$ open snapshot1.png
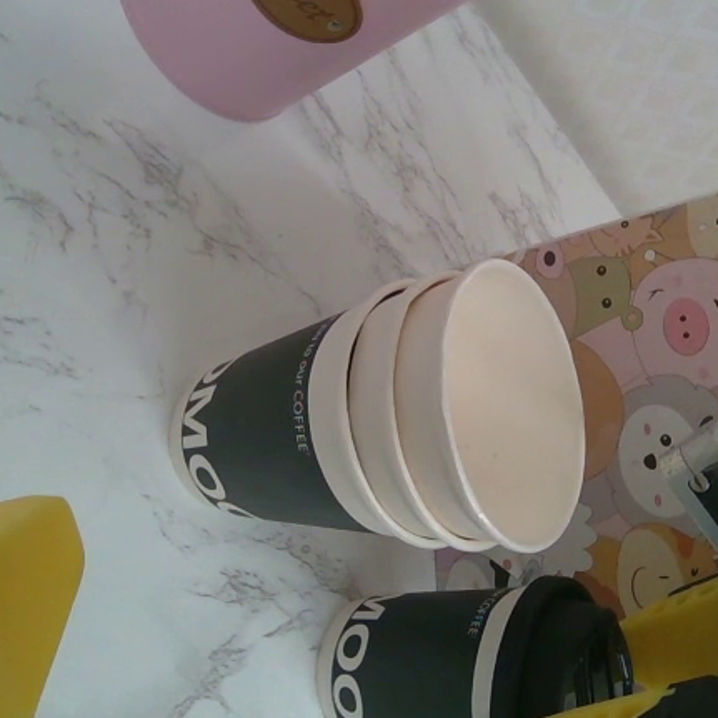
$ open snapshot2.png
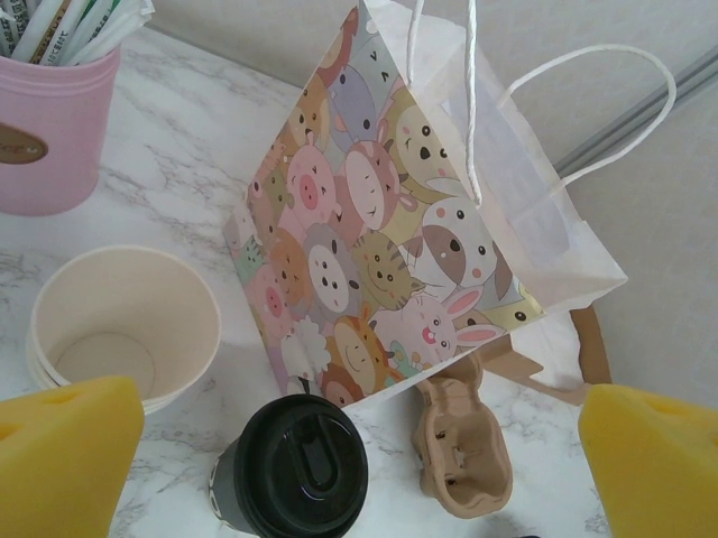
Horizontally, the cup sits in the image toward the left.
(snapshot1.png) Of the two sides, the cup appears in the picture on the right.
